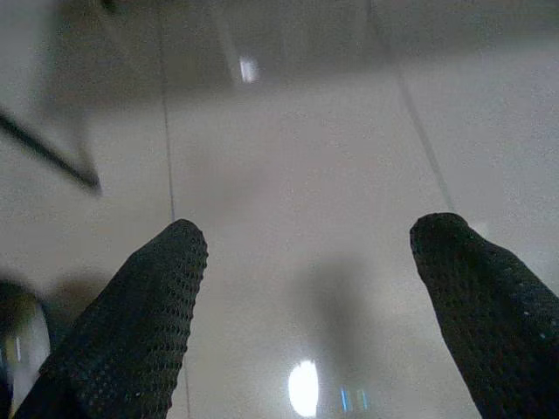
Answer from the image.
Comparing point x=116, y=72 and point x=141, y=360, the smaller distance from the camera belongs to point x=141, y=360.
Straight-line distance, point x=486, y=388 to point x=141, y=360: 7 cm.
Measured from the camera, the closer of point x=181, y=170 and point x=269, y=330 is point x=269, y=330.
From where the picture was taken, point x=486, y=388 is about 7 cm away.
